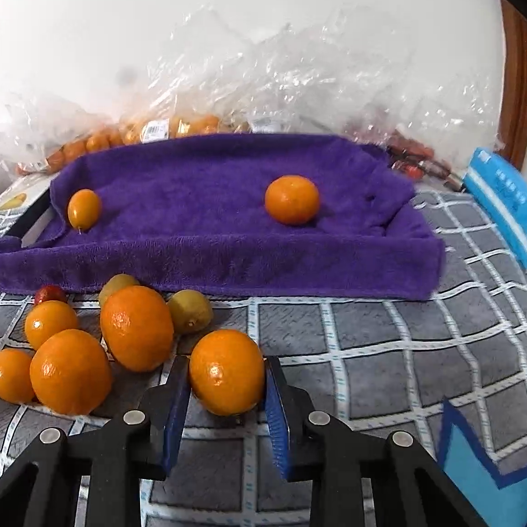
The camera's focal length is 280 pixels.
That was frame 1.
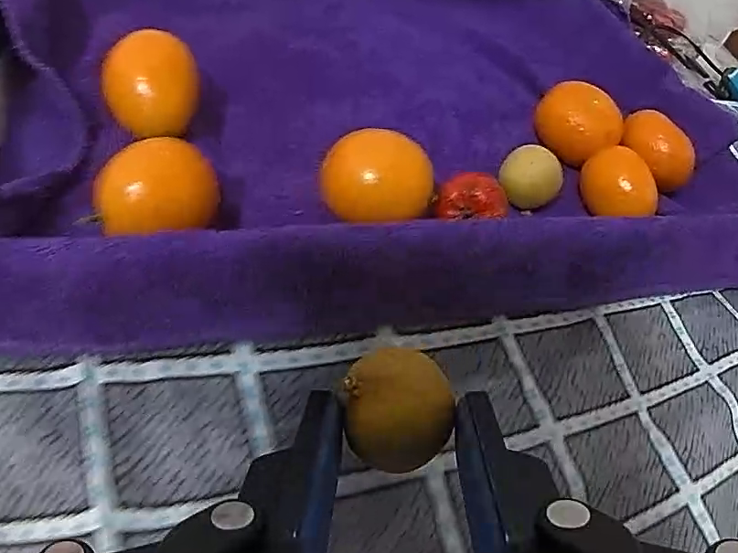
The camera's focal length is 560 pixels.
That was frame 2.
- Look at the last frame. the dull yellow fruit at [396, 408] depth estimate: 11 cm.
